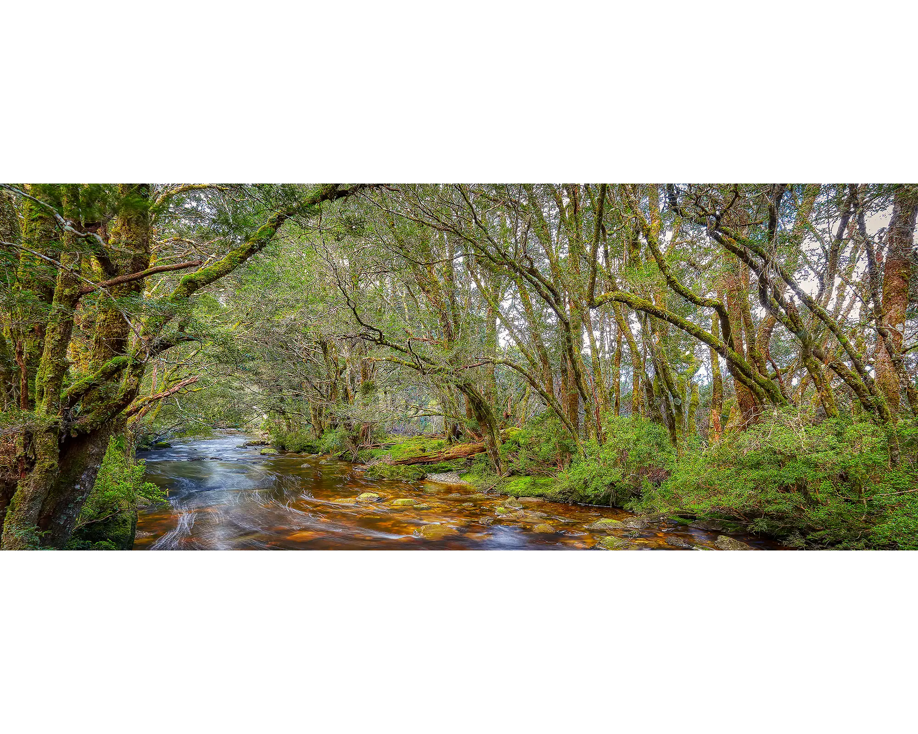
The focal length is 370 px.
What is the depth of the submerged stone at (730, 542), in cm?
387.7
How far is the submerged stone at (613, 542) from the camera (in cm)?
407.0
